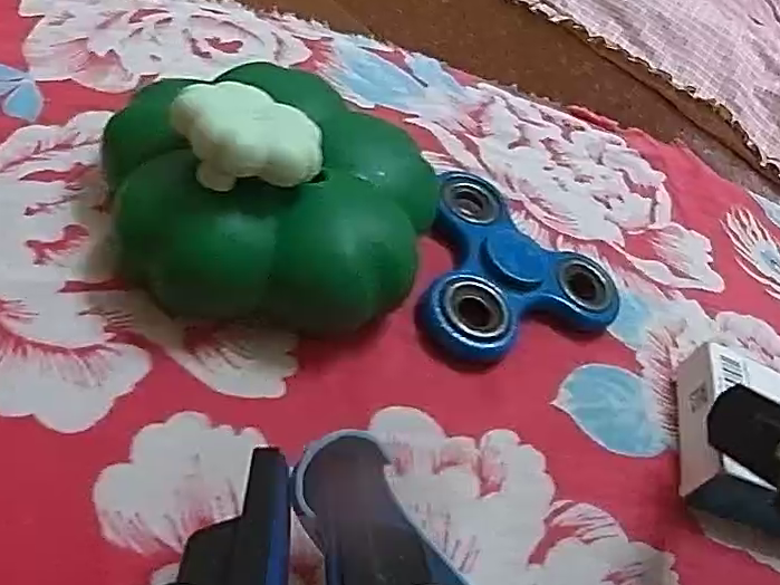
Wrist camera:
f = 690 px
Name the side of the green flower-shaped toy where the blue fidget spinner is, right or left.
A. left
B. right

B

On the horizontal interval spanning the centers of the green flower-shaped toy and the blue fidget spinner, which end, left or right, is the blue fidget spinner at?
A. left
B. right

B

